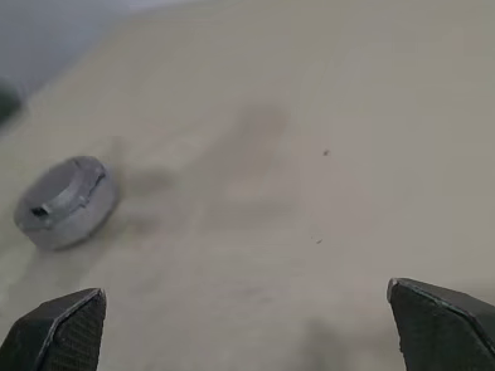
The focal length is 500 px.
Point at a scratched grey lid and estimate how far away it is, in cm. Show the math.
Location: (68, 203)
Opposite edges: (31, 240), (104, 167)
Size in the image = sqrt((104 - 31)^2 + (240 - 167)^2) = 103 px
Actual size ≈ 8.4 cm
Distance = focal length * actual size / size in the image = 500 * 8.4 / 103 = 40.8 cm
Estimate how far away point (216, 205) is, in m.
0.349
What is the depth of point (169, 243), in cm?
34.5
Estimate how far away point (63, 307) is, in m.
0.086
